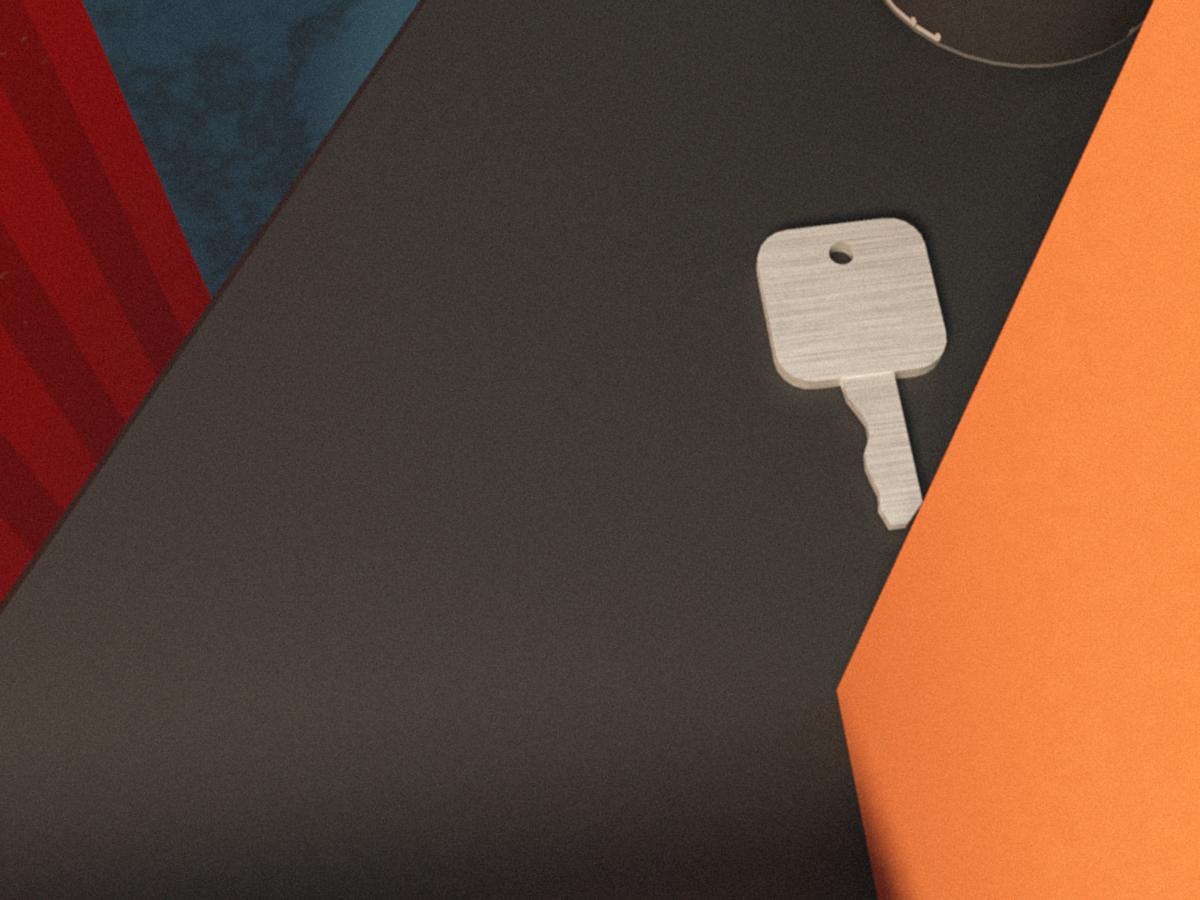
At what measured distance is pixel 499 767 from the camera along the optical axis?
24.6 centimetres

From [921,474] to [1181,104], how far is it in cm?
16.1

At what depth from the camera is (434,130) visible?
287mm

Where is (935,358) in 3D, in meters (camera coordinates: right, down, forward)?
(0.051, -0.014, 0.267)

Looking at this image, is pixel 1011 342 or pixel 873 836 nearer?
pixel 1011 342

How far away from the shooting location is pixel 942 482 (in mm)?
174

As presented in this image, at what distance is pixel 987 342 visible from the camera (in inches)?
10.69

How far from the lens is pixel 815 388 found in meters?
0.268

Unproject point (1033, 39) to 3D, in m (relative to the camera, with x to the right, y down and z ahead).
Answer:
(0.069, -0.065, 0.279)

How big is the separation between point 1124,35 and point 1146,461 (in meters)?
0.189

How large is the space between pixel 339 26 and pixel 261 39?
2.23 inches

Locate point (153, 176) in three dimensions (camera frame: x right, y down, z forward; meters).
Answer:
(-0.204, -0.125, 0.808)

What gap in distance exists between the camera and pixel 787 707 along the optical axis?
0.818ft

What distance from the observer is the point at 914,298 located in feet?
0.890

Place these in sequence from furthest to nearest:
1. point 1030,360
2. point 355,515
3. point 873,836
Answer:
1. point 355,515
2. point 873,836
3. point 1030,360

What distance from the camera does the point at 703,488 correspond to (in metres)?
0.262

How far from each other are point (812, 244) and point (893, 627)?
0.087 metres

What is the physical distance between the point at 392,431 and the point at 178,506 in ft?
0.109

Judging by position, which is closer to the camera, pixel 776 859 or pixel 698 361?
pixel 776 859

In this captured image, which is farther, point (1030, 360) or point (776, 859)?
point (776, 859)

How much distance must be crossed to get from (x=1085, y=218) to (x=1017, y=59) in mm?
171

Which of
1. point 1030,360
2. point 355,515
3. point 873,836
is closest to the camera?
point 1030,360

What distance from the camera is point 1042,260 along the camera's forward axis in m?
0.134
